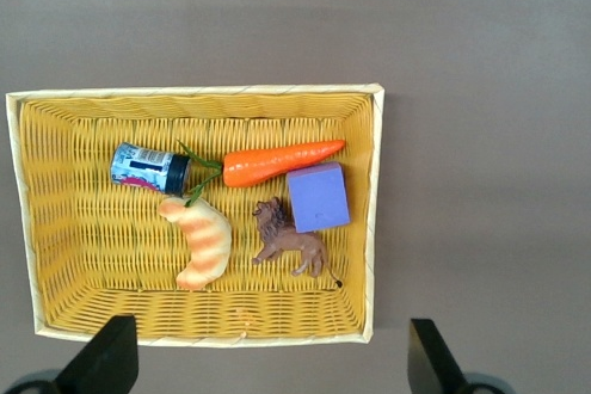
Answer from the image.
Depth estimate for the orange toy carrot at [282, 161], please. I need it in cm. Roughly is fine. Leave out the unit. 52
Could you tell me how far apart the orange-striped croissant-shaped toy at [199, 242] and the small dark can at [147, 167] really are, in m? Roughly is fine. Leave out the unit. 0.10
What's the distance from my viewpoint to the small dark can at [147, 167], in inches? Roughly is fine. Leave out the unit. 20
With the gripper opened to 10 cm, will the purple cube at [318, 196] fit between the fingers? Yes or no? Yes
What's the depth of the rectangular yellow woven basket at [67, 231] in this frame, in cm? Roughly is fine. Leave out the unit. 55
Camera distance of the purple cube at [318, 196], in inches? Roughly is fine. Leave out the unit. 20
